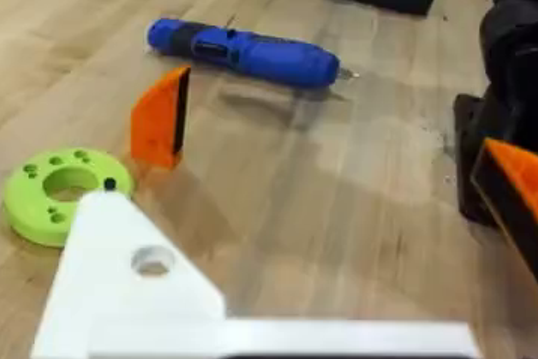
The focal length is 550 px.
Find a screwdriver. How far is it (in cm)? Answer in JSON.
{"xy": [292, 62], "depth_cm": 54.9}
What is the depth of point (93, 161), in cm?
41.0
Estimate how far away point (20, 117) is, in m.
0.480
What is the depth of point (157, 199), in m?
0.415
